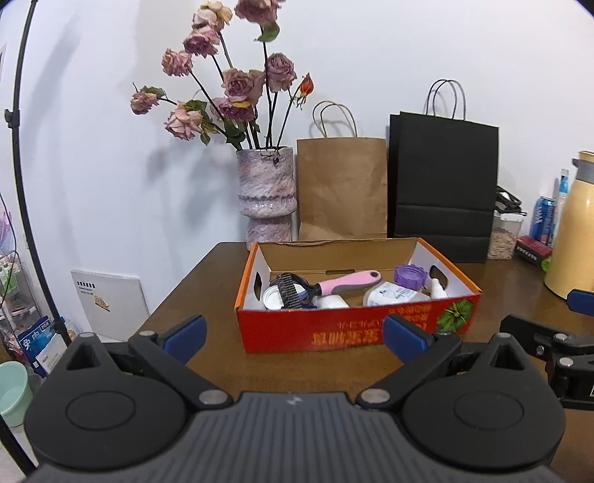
Distance (point 421,159, point 140,87) (mm) = 777
point 140,87 z distance from camera (mm) = 615
deeper object, point 195,294 vs point 137,415 = point 195,294
depth reading for point 227,165 (mm) = 683
true distance point 227,165 to point 478,190 (mm) = 617
